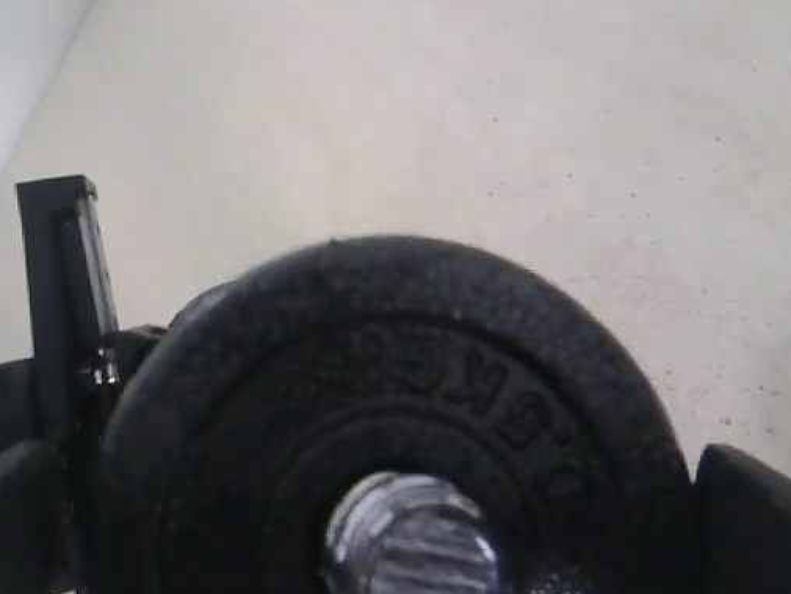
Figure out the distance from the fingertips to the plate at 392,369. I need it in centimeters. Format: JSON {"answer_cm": 2.6}
